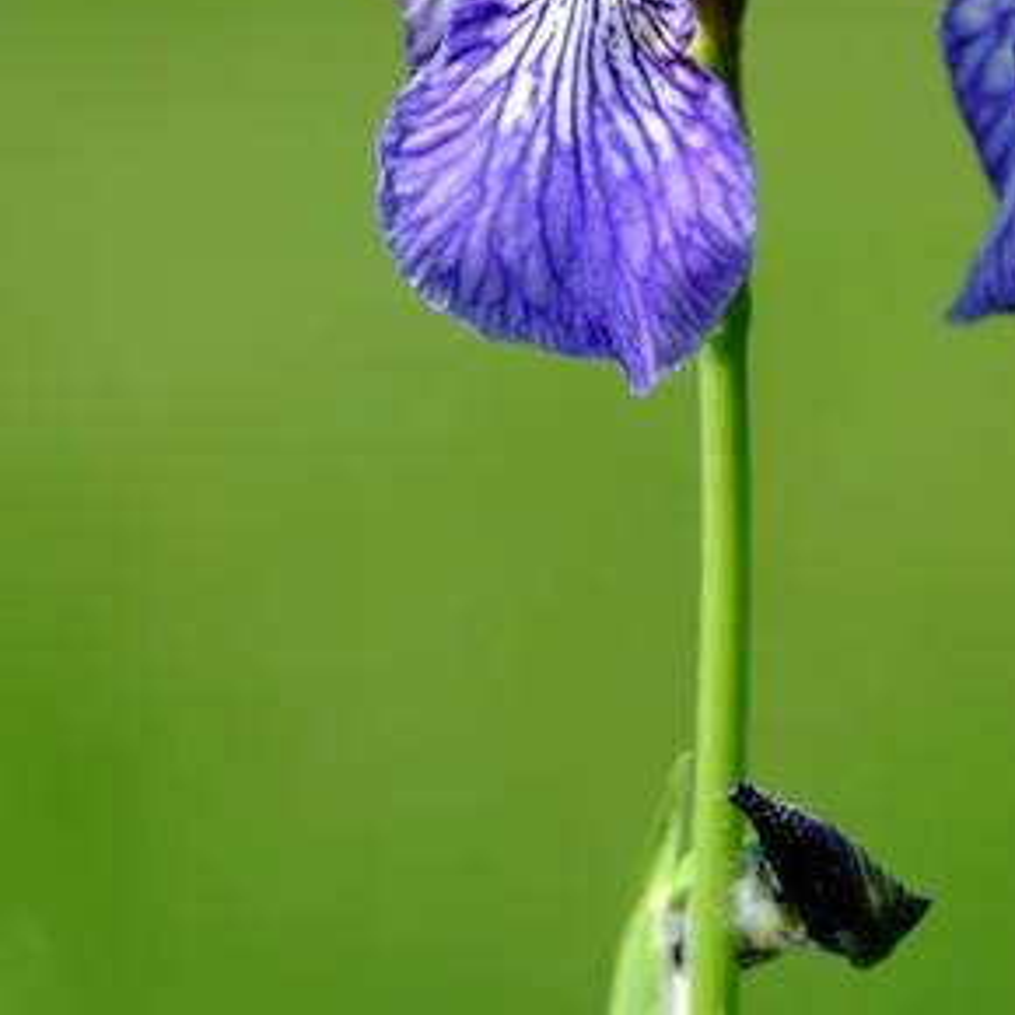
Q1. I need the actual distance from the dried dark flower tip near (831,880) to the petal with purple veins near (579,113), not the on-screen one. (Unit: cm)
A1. 5.8 cm

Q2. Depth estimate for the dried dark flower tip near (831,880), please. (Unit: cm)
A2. 32.1 cm

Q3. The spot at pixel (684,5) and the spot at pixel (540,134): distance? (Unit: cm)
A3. 1.5 cm

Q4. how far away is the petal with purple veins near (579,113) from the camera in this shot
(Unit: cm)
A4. 31.4 cm

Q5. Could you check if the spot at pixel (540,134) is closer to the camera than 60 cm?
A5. yes

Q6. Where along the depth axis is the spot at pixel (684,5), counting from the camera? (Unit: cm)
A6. 31.9 cm

